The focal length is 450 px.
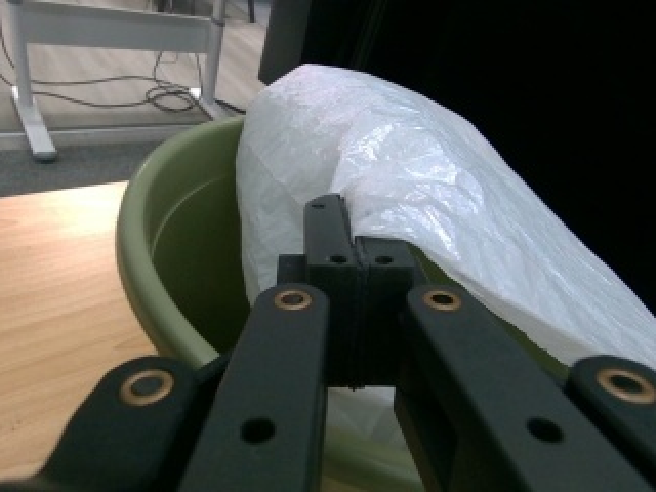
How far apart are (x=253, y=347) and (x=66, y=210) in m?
0.440

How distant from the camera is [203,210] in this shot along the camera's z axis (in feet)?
0.760

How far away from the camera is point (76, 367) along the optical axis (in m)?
0.307

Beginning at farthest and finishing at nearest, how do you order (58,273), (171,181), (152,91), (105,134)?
(152,91) → (105,134) → (58,273) → (171,181)

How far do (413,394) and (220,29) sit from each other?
2.046 metres

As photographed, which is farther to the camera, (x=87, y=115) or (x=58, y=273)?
(x=87, y=115)

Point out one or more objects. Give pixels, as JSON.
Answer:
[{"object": "white film", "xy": [413, 175]}]

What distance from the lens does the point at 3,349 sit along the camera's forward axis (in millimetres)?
302

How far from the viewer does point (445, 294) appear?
0.251ft

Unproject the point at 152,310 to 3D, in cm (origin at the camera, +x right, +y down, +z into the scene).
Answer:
(-5.1, 1.9, 12.7)

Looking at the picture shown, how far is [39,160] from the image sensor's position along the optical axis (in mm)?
1414

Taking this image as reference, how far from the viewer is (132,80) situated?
205.8 centimetres

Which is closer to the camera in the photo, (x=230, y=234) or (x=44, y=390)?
(x=230, y=234)

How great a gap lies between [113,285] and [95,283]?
0.049 feet

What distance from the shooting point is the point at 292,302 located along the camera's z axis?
0.075 meters

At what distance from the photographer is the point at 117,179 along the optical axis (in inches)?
58.23

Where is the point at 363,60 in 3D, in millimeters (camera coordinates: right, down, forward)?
(123, -640, 1529)

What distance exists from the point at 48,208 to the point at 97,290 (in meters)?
0.121
